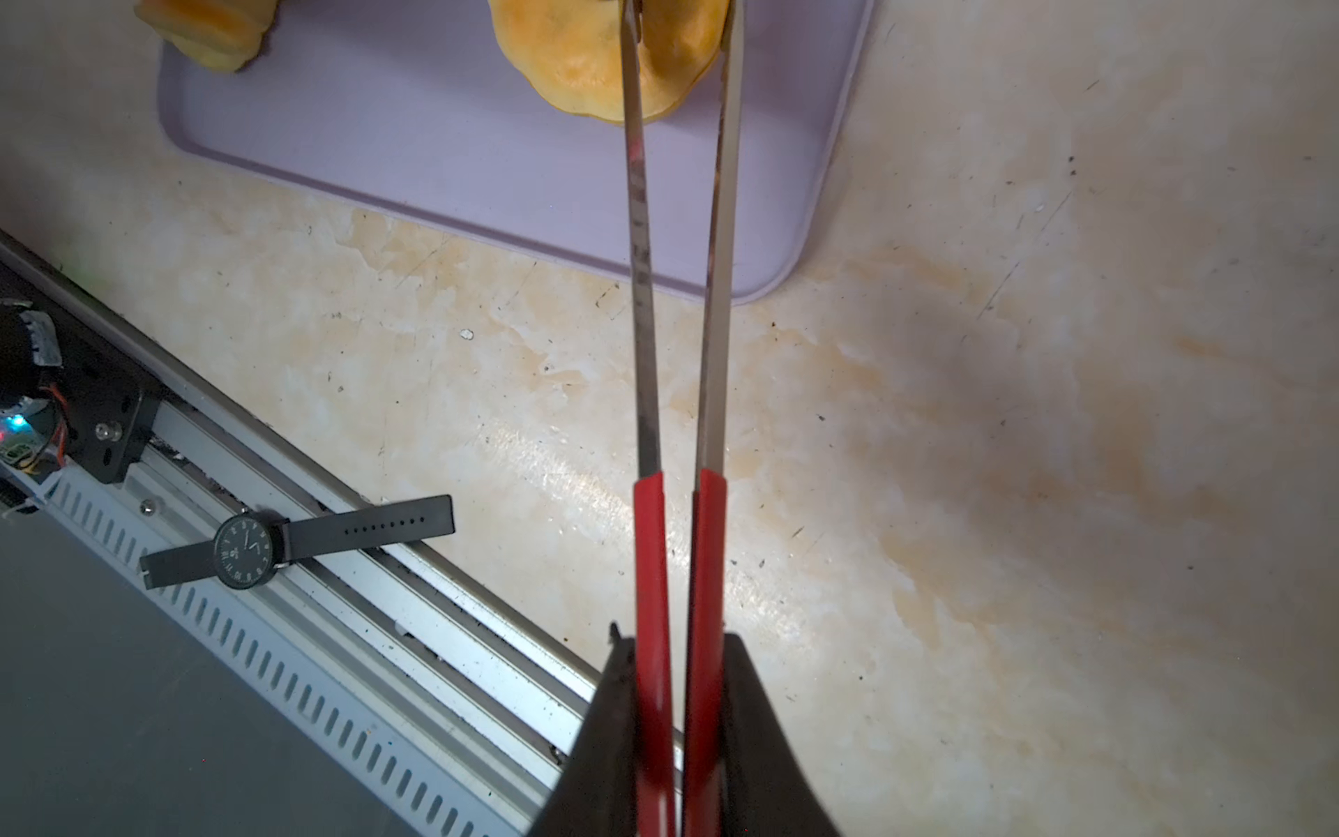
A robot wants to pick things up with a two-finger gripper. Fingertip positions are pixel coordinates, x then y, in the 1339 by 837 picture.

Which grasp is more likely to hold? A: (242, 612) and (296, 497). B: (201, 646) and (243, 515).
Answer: A

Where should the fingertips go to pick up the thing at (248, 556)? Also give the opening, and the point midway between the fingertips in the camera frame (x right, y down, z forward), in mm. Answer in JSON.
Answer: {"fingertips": [[252, 601], [285, 506]], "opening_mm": 61, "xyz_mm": [-241, 80, 274]}

